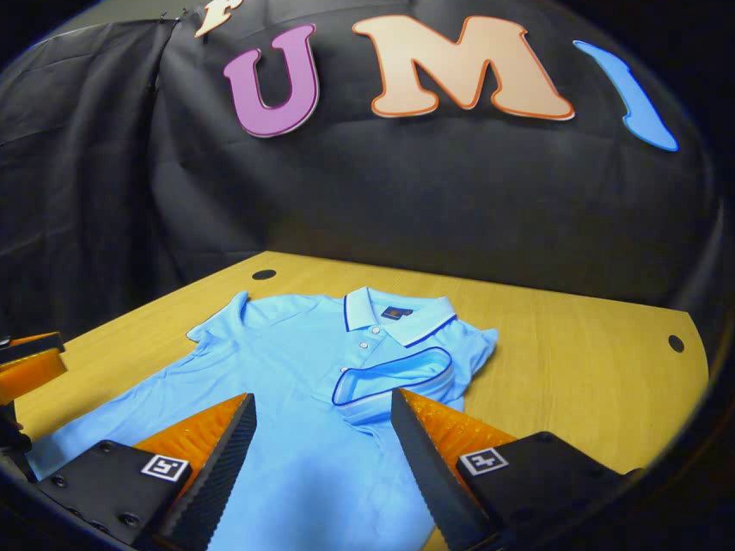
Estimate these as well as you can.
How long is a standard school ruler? About 30 centimetres
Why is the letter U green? It isn't green; it's purple
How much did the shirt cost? Can't tell from the photo
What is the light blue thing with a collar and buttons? A polo shirt
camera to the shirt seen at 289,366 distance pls About 29.1cm.
